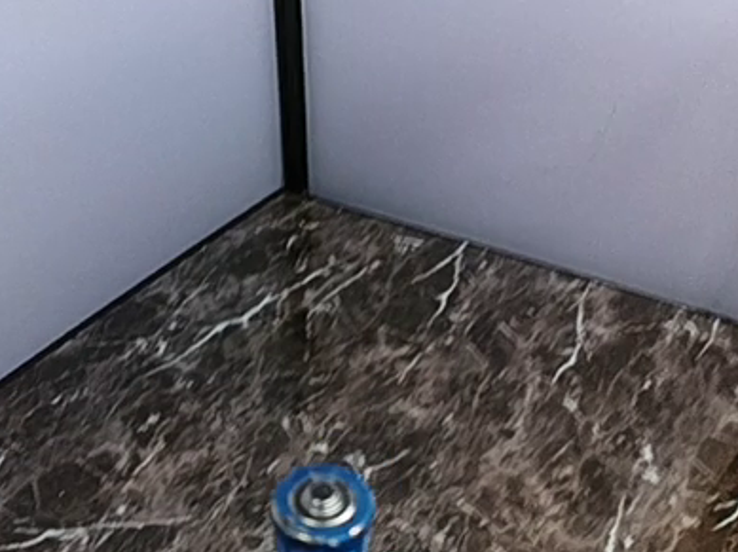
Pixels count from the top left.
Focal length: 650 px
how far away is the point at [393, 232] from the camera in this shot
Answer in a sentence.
In camera coordinates, the point at [393, 232] has a depth of 88.0 cm.
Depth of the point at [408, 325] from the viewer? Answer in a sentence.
In camera coordinates, the point at [408, 325] has a depth of 71.6 cm.
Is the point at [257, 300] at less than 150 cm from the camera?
Yes.
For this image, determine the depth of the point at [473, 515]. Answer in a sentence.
The photo places the point at [473, 515] at a depth of 50.6 cm.
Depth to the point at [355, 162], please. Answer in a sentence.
From where the picture was taken, the point at [355, 162] is about 100.0 cm away.
